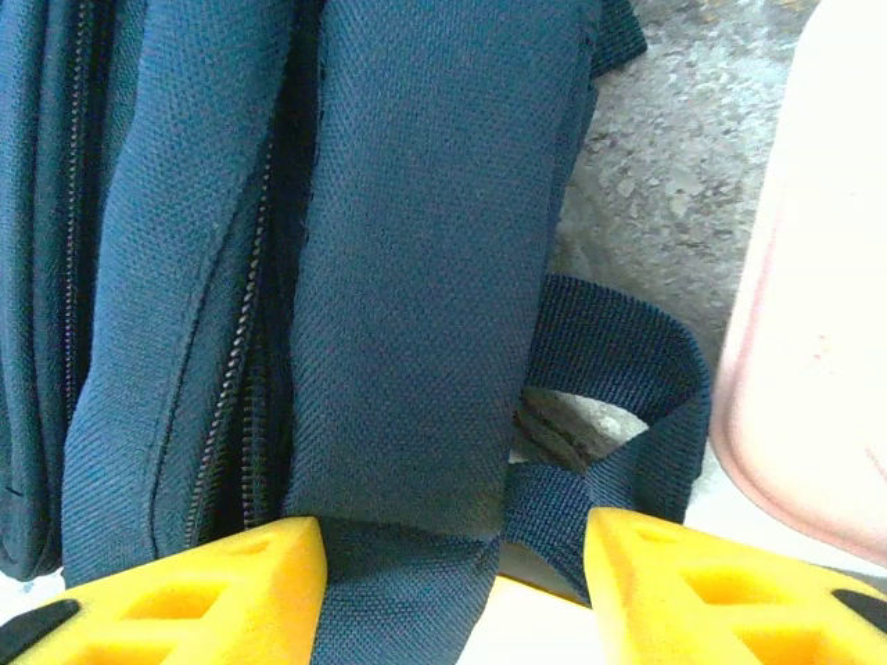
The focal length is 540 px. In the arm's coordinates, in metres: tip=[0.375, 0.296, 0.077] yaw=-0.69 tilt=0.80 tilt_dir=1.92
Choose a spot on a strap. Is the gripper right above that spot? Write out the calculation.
Strap: at (416, 277)
Where the gripper would land: (452, 537)
Error right in the image ≈ 0.004 m
Error up in the image ≈ 0.045 m
Image right, in the arm's axes = (cos(yaw), sin(yaw)) = (cos(-0.69), sin(-0.69)) = (0.771, -0.637)
Image up, in the arm's axes = (-sin(yaw), cos(yaw)) = (0.637, 0.771)
Move = error right · image right + error up · image up = 0.004 · (0.771, -0.637) + 0.045 · (0.637, 0.771) = (0.032, 0.032) m
Goal = tip + move = (0.375, 0.296) + (0.032, 0.032) = (0.407, 0.328) m
Length of the move = √(0.032² + 0.032²) = 0.045 m
Lined up (within 0.02 m)? 0.045 ≥ 0.02, so no
